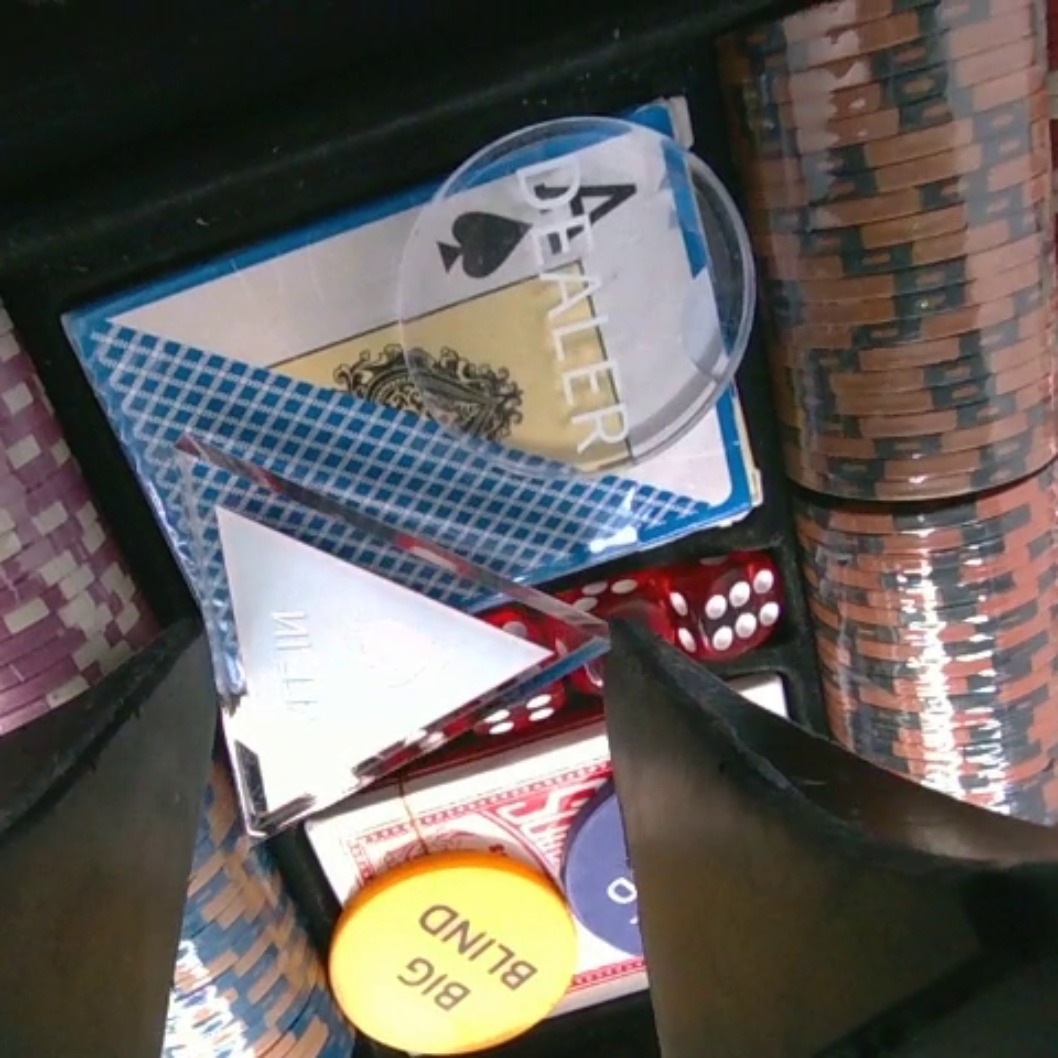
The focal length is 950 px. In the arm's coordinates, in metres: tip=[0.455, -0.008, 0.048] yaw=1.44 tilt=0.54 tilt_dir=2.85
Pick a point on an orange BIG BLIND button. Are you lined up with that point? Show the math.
Orange BIG BLIND button: at (457, 931)
Where the gripper would land: (408, 640)
Gap right in the picture: about 0.010 m
Gap up in the picture: about -0.065 m
Picture right, in the arm's axes = (cos(yaw), sin(yaw)) = (cos(1.44), sin(1.44)) = (0.130, 0.991)
Picture up, in the arm's axes = (-sin(yaw), cos(yaw)) = (-0.991, 0.130)
Move = gap right * picture right + gap up * picture up = 0.010 * (0.130, 0.991) + (-0.065) * (-0.991, 0.130) = (0.066, 0.001) m
New position = tip + move = (0.455, -0.008) + (0.066, 0.001) = (0.521, -0.007) m
Length of the move = sqrt(0.066^2 + 0.001^2) = 0.066 m
Lined up (within 0.02 m)? 0.066 >= 0.02, so no
